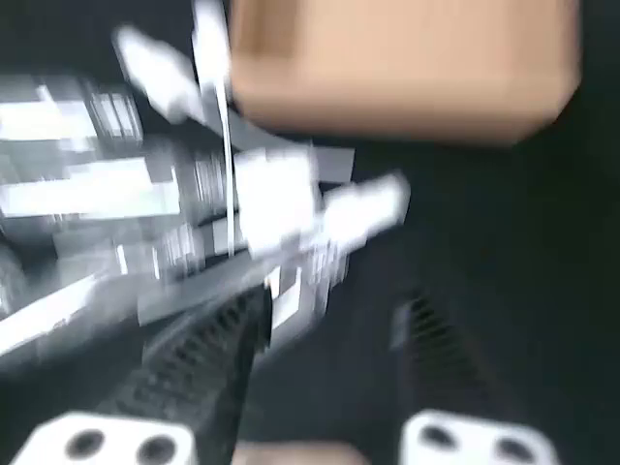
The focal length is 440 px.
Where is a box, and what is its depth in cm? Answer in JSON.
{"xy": [398, 63], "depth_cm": 23.3}
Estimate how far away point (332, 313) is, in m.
0.238
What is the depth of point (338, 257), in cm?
23.8
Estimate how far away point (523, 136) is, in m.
0.229
